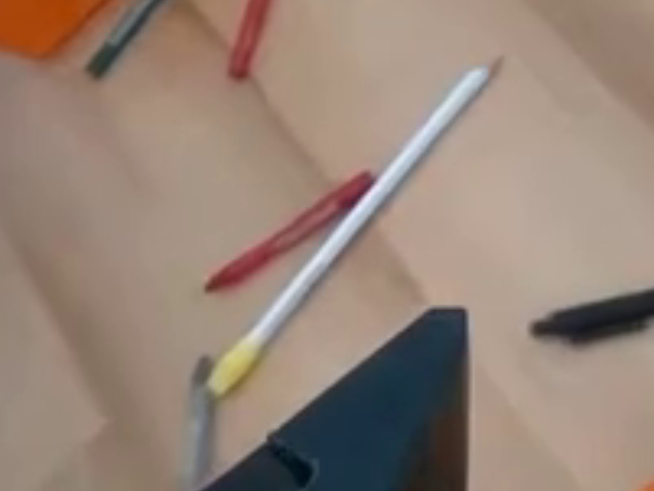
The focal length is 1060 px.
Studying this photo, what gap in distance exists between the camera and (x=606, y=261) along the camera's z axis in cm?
39.0

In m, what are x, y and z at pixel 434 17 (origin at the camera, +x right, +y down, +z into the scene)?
(0.048, -0.101, 0.461)

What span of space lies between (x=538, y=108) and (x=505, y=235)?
0.055 metres

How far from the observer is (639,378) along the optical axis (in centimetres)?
37.1

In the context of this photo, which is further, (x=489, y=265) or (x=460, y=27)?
(x=460, y=27)

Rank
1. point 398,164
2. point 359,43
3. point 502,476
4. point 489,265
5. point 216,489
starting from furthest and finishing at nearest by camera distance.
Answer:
point 359,43, point 398,164, point 489,265, point 502,476, point 216,489

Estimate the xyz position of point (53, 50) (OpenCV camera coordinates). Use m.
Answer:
(-0.136, -0.101, 0.563)

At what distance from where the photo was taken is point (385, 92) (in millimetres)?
461

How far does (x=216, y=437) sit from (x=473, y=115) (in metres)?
0.168

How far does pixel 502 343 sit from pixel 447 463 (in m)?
0.319

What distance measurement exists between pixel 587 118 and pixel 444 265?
0.082 m

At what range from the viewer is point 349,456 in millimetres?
74

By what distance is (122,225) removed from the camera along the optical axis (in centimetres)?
50.6

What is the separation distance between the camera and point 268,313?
1.463ft

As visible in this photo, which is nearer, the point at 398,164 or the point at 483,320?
the point at 483,320

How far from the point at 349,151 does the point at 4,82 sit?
211 mm

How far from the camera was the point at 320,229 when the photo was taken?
45.4cm

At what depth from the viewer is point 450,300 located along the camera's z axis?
416 millimetres

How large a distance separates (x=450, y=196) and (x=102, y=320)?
0.554 feet

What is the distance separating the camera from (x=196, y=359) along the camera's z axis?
0.464m

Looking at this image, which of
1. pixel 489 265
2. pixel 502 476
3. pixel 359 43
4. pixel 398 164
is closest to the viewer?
pixel 502 476

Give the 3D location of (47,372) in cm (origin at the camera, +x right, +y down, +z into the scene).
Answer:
(-12.0, 5.5, 49.9)

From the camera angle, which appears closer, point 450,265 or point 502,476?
point 502,476
